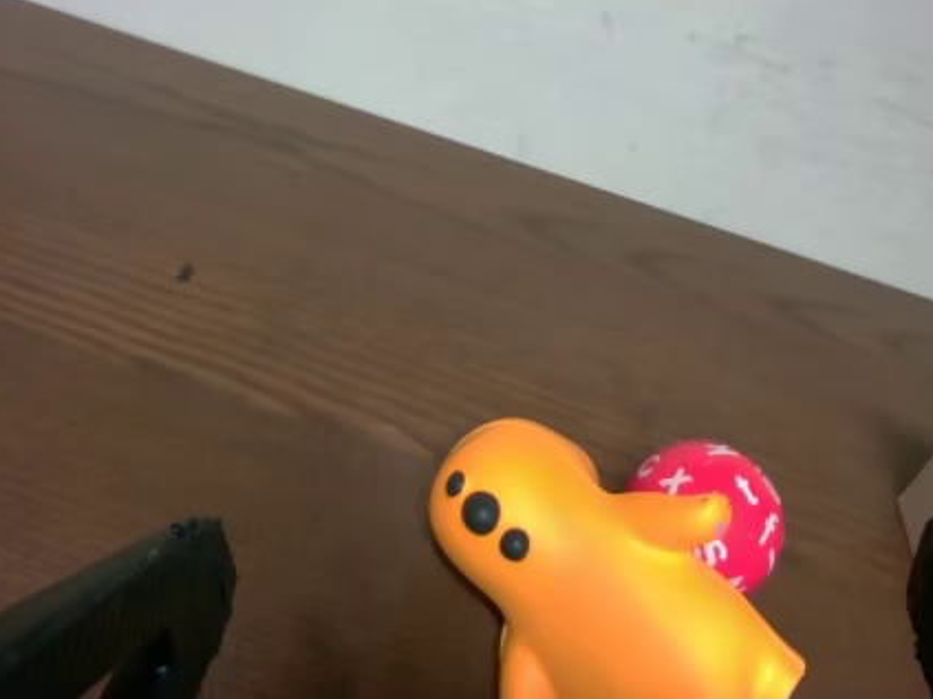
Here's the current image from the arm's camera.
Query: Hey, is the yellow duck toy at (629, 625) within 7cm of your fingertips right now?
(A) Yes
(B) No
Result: (B) No
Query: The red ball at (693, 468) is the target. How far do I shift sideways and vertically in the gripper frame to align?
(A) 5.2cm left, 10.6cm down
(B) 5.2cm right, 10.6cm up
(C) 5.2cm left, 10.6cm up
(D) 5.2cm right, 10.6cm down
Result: (D) 5.2cm right, 10.6cm down
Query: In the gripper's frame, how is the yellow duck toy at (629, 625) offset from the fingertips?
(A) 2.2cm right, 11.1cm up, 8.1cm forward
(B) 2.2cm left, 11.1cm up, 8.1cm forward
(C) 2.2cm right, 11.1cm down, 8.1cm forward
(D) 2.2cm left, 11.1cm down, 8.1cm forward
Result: (C) 2.2cm right, 11.1cm down, 8.1cm forward
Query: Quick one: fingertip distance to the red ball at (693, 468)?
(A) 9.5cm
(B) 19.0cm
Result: (B) 19.0cm
